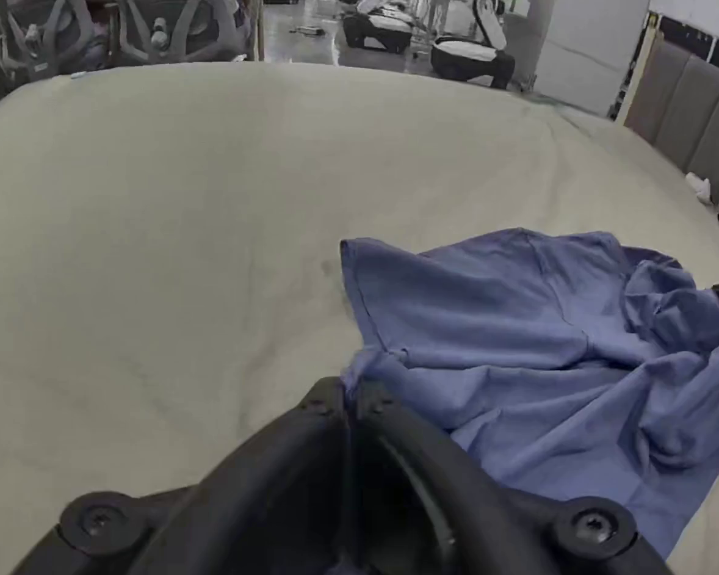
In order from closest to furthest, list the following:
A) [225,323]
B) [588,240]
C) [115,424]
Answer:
[115,424], [225,323], [588,240]

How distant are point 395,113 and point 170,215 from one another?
0.427 meters

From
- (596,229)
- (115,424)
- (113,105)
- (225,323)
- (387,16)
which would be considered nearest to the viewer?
(115,424)

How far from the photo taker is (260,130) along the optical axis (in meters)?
0.449

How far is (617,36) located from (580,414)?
3583mm

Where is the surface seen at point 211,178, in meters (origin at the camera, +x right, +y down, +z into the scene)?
(-0.170, -0.121, 0.359)

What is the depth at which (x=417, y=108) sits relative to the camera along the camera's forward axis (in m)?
0.594

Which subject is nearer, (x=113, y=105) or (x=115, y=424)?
(x=115, y=424)

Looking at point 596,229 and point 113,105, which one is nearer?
point 596,229

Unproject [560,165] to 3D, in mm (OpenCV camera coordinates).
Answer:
(363, -206, 530)

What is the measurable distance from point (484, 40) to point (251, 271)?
10.446 feet

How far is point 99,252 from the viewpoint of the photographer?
262mm

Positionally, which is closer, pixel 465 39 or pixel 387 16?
pixel 465 39

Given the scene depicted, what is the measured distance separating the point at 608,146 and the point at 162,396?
0.993 meters

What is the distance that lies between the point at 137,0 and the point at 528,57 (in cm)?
311.9

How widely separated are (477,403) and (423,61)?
350.2 cm

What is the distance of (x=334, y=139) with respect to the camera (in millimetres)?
459

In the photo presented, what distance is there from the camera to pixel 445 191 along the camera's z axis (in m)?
0.406

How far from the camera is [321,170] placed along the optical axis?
1.307ft

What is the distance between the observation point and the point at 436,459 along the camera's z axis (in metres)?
0.075

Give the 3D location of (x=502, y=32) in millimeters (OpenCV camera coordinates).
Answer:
(1235, -2071, 2203)

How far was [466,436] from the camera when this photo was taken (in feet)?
0.552

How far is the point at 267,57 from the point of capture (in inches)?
98.79
